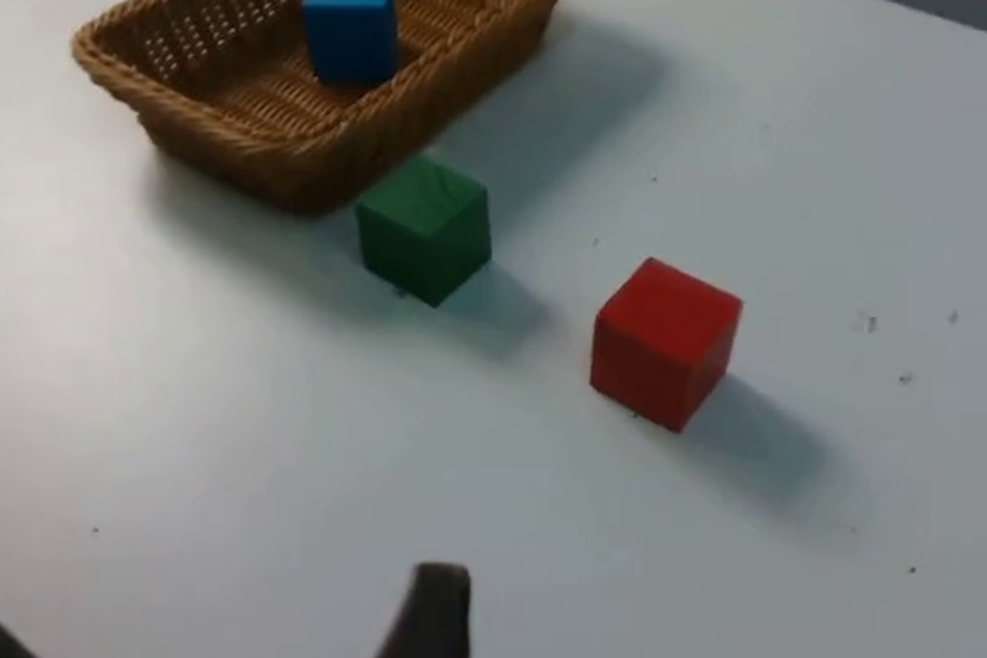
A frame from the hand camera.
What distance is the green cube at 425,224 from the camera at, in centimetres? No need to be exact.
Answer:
52 centimetres
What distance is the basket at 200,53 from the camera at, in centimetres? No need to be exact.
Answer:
67 centimetres
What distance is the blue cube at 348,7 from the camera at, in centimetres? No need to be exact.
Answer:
63 centimetres
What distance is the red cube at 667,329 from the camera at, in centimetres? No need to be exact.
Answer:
46 centimetres
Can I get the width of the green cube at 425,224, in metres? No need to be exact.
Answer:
0.08 metres
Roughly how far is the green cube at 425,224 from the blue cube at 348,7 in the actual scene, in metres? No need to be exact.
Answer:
0.19 metres
